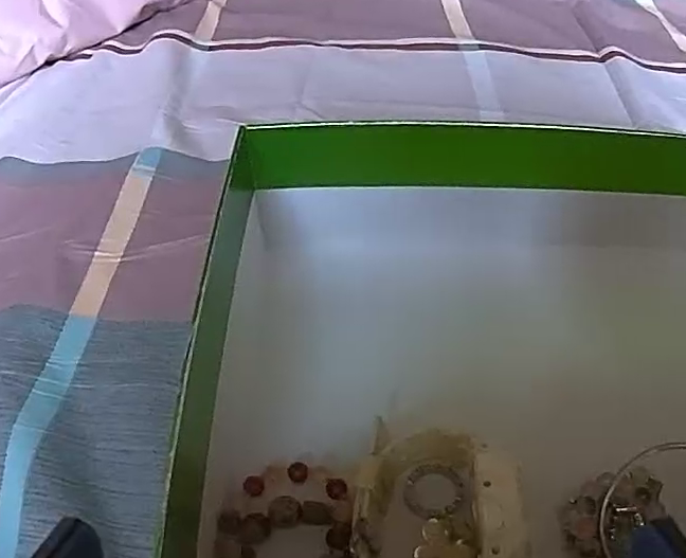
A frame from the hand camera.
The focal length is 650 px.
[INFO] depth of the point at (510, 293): 29.5cm
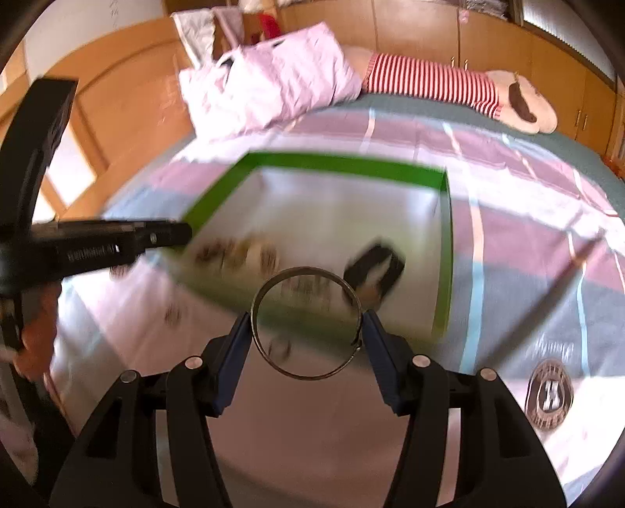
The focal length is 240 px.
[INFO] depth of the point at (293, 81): 54.1cm
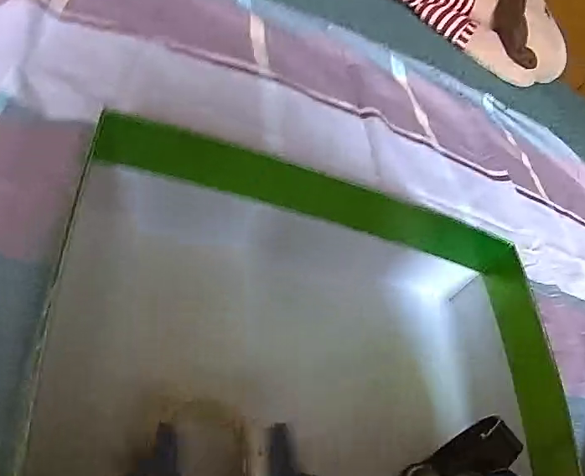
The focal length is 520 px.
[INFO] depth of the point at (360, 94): 54.2cm
